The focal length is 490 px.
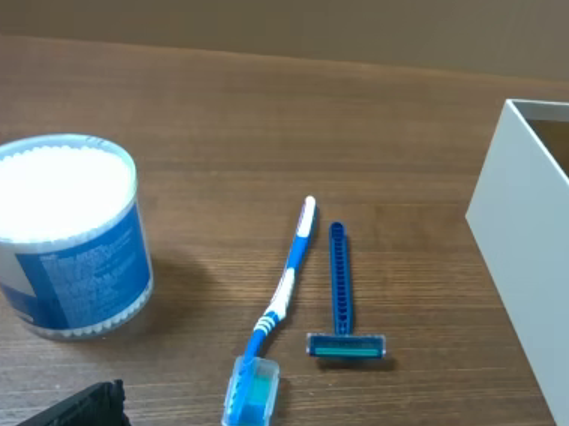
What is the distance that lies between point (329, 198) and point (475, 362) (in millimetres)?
172

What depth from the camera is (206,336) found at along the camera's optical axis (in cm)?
28.6

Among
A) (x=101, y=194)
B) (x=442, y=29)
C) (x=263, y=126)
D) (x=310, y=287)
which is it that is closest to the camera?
(x=101, y=194)

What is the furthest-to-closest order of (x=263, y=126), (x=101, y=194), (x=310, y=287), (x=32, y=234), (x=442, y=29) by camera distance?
1. (x=442, y=29)
2. (x=263, y=126)
3. (x=310, y=287)
4. (x=101, y=194)
5. (x=32, y=234)

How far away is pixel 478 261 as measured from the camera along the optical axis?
1.103 feet

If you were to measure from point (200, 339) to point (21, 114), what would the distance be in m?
0.300

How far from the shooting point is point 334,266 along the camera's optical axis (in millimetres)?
320

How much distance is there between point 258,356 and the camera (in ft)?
0.903

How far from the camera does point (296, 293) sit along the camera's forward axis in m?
0.312

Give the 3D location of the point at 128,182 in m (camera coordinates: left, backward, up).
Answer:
(0.078, -0.265, 0.015)

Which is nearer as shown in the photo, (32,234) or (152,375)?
(32,234)

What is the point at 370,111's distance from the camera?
504 millimetres

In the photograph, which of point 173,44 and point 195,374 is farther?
point 173,44

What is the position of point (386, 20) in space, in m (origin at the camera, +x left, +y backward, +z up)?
(-0.120, -0.567, 0.225)

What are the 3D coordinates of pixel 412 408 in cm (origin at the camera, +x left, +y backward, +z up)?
(-6.8, -24.9, -10.5)

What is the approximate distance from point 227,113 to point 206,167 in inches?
3.61

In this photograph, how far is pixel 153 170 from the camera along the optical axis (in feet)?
1.344

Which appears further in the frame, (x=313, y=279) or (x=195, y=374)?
(x=313, y=279)

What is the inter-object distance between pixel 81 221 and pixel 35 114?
0.271 m

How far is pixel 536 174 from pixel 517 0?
380 millimetres

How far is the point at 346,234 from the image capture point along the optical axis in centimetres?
35.6

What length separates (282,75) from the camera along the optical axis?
559 millimetres

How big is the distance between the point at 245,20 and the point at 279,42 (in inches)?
1.77
